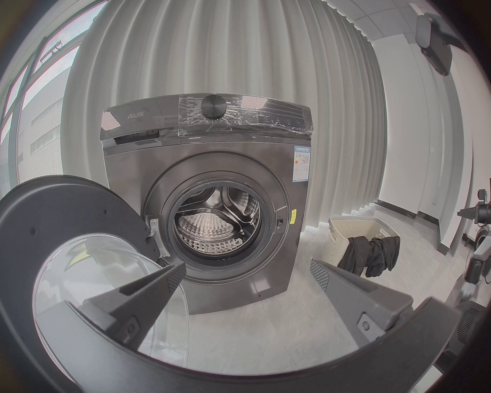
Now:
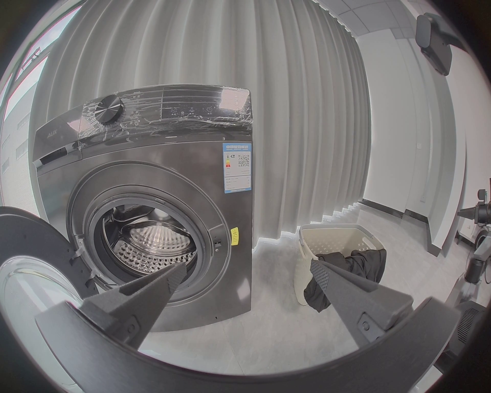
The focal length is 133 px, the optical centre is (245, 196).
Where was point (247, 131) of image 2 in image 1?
[309, 138]
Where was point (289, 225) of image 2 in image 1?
[312, 221]
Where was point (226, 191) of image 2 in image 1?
[293, 180]
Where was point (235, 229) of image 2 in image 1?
[295, 210]
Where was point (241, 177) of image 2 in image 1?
[303, 171]
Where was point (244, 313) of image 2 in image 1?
[281, 293]
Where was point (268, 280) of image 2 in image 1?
[298, 267]
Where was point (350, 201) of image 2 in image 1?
[366, 201]
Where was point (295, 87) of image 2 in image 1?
[322, 95]
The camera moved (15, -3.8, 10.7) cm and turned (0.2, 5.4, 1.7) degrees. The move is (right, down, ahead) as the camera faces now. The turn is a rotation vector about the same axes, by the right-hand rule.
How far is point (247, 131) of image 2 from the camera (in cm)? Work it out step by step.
Match in image 1: (309, 138)
Lens distortion: too large to triangulate
Depth ~ 27.1 cm
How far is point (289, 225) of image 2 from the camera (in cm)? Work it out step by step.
Match in image 1: (312, 221)
Lens distortion: too large to triangulate
Depth ~ 109.7 cm
